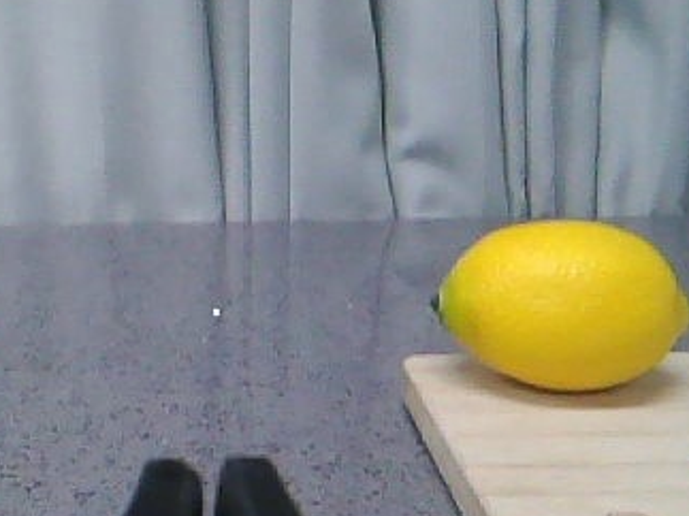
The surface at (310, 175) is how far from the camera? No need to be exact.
75 cm

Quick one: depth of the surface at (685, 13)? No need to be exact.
76 cm

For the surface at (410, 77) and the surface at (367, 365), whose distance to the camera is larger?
the surface at (410, 77)

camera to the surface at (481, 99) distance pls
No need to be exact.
75 cm

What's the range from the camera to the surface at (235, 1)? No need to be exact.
72 cm

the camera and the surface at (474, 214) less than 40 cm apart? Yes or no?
no

